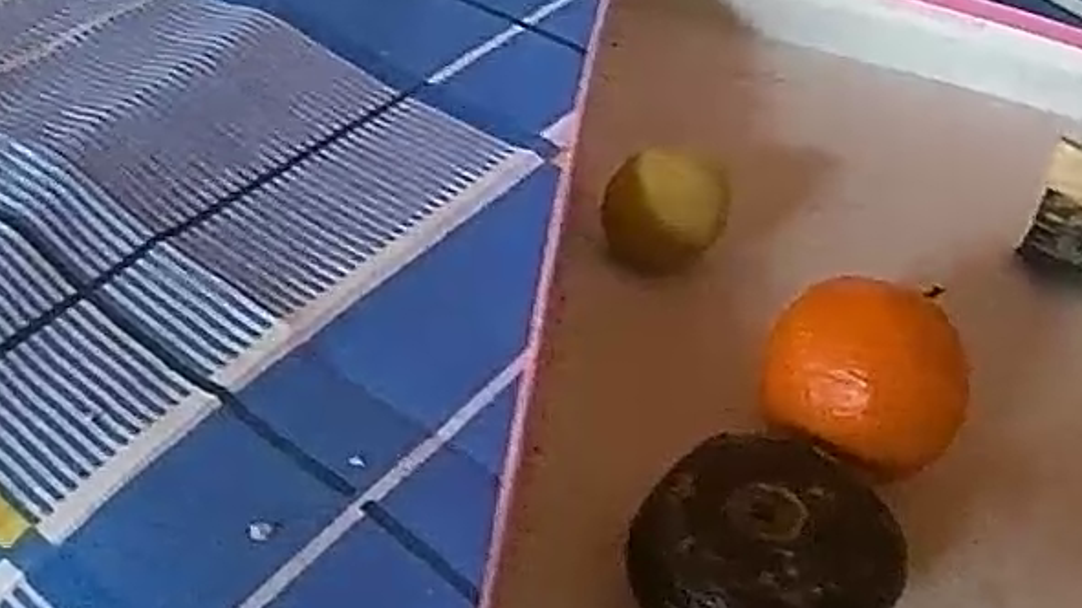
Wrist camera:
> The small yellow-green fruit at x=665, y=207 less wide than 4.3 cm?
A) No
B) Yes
B
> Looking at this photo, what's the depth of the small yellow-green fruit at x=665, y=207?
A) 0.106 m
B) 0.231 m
B
